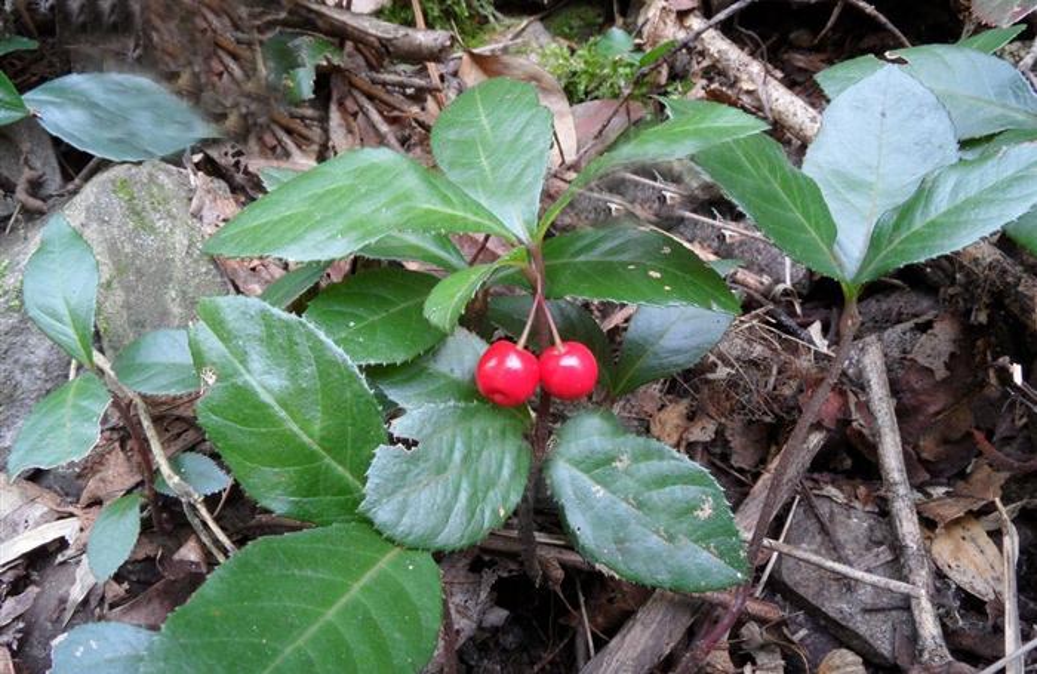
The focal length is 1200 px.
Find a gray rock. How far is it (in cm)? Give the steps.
Pixel: (144, 251)
Edges: (129, 165), (157, 328)
Size in the image = √((157 - 129)² + (328 - 165)²) = 165 px
Physical size ≈ 2.8 cm
Distance from the camera = focal length · physical size / size in the image = 1200 · 2.8 / 165 = 20.4 cm
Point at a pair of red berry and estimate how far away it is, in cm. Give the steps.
Pixel: (528, 372)
Edges: (476, 375), (596, 369)
Size in the image = √((596 - 476)² + (375 - 369)²) = 120 px
Physical size ≈ 1.4 cm
Distance from the camera = focal length · physical size / size in the image = 1200 · 1.4 / 120 = 14.0 cm
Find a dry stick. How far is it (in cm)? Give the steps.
Pixel: (902, 504)
Edges: (870, 338), (935, 664)
Size in the image = √((935 - 870)² + (664 - 338)²) = 332 px
Physical size ≈ 5.0 cm
Distance from the camera = focal length · physical size / size in the image = 1200 · 5.0 / 332 = 18.1 cm
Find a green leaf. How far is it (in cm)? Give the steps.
Pixel: (351, 211)
Edges: (206, 243), (491, 214)
Size in the image = √((491 - 206)² + (243 - 214)²) = 286 px
Physical size ≈ 3.3 cm
Distance from the camera = focal length · physical size / size in the image = 1200 · 3.3 / 286 = 13.8 cm
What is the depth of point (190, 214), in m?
0.21
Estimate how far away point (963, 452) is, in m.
0.19
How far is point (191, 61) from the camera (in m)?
0.23
